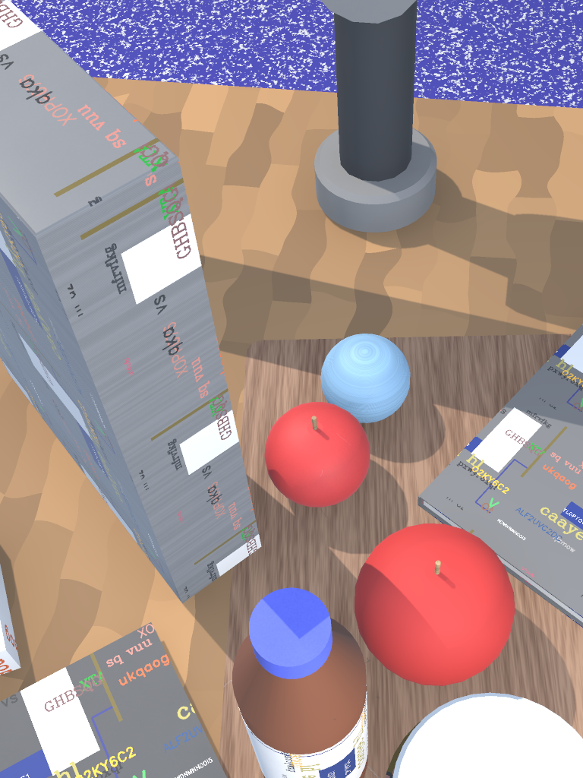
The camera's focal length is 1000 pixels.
Taking depth into account, the bottle at (302, 690) and the spot at (196, 67) are 1616 millimetres apart.
In the depth comparison of the ball at (366, 377) and the bottle at (302, 690), the closer one is the bottle.
Along the optical axis, the spot at (22, 324) is offset behind the box at (115, 312) by 98 millimetres.
In this image, the depth of the spot at (48, 146) is roughly 337 millimetres.
The spot at (196, 67) appears at a camera distance of 1820 millimetres.
